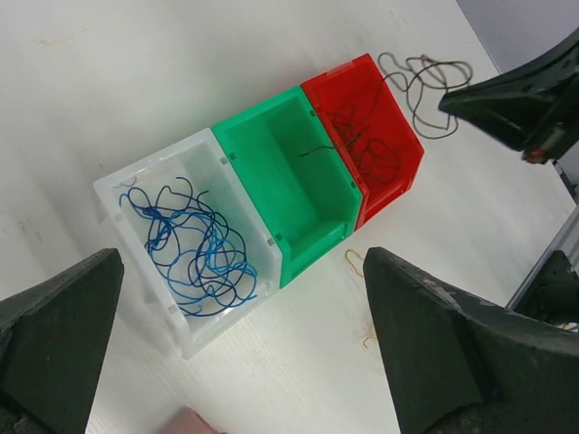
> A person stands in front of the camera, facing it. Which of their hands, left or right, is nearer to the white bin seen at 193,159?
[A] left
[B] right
B
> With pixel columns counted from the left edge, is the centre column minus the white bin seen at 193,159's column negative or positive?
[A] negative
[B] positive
B
